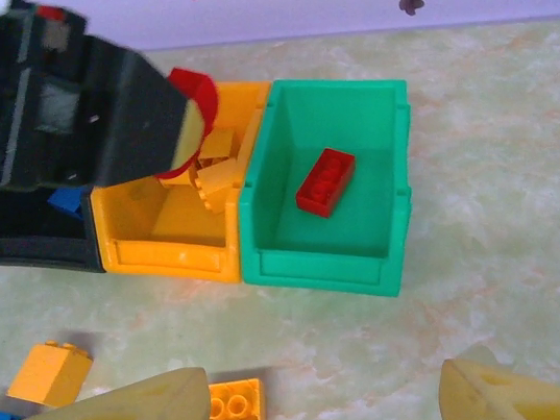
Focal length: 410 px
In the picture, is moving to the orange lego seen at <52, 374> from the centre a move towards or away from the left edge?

towards

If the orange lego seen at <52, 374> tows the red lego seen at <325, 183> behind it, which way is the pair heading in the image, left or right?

left

